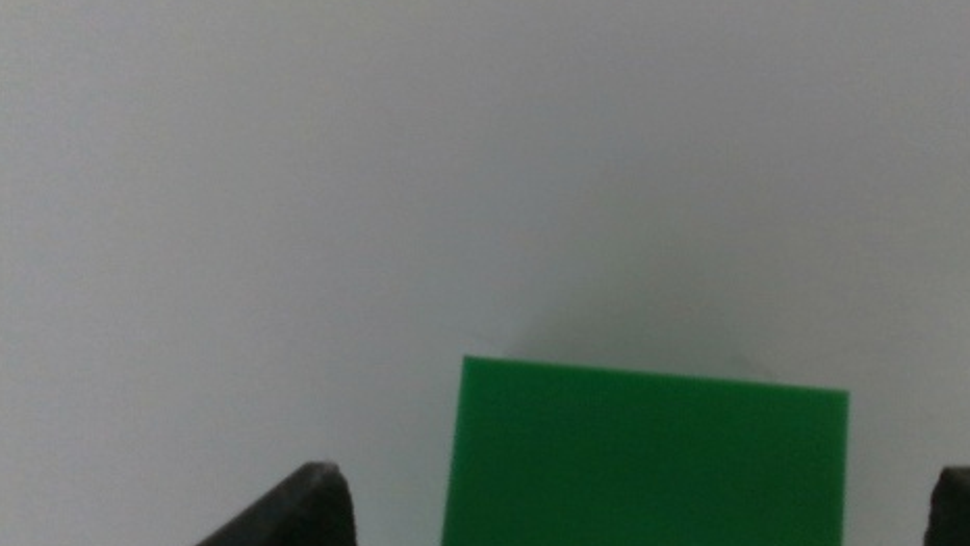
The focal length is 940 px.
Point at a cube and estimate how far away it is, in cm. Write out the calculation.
Location: (644, 511)
Endpoints: (446, 506), (841, 531)
Apparent span = √((841 - 446)² + (531 - 506)²) = 396 px
Real span ≈ 5.1 cm
Depth = focal length × real span / apparent span = 940 × 5.1 / 396 = 12.1 cm
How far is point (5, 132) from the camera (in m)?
0.163
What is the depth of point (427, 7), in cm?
16.9
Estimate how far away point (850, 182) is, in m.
0.172
